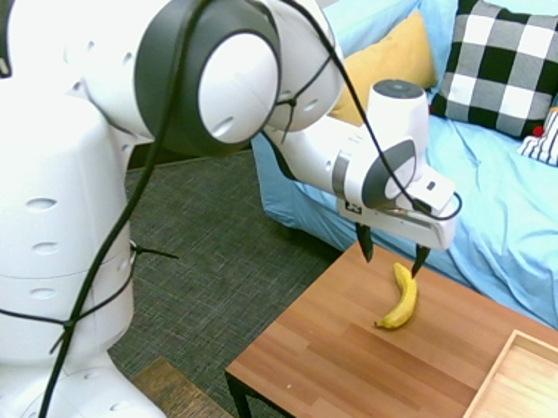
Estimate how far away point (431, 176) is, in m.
0.891
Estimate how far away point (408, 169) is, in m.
0.781
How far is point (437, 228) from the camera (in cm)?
91.1
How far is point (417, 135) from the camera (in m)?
0.799
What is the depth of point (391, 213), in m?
0.941
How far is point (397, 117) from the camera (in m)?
0.766
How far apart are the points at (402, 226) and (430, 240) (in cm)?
5.0
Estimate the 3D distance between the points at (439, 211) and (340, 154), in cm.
18.7
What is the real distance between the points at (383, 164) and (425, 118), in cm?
10.6
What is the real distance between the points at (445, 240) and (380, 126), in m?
0.233
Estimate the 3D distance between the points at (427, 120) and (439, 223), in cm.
16.2
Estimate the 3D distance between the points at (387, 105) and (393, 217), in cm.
22.1
